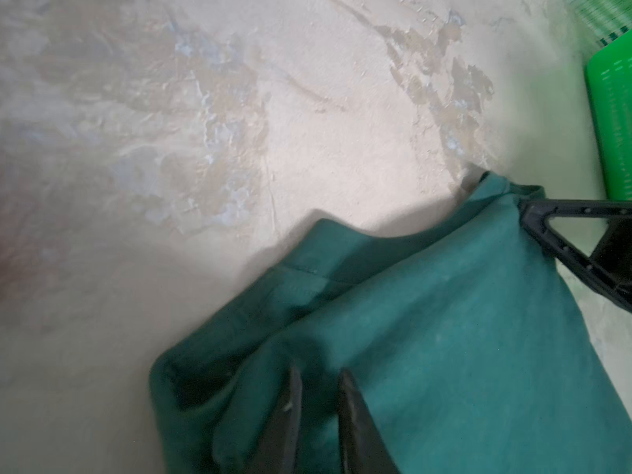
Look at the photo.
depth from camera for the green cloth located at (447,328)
13.7 centimeters
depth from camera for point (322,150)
13.2 centimeters
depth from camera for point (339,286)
12.2 centimeters
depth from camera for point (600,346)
28.6 centimeters
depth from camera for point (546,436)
16.4 centimeters
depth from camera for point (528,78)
26.9 centimeters
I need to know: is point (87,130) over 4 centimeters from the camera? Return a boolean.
True
